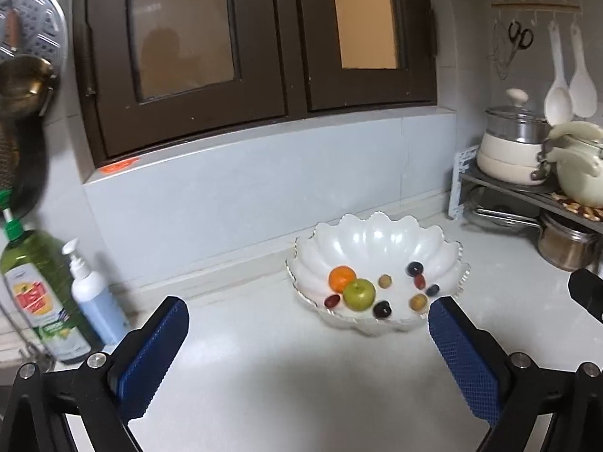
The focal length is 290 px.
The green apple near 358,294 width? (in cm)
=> 4.8 cm
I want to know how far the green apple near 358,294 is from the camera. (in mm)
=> 400 mm
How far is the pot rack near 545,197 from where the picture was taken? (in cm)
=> 43.3 cm
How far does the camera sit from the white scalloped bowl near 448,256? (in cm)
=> 44.7 cm
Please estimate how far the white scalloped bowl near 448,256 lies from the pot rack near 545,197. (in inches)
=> 10.0 in
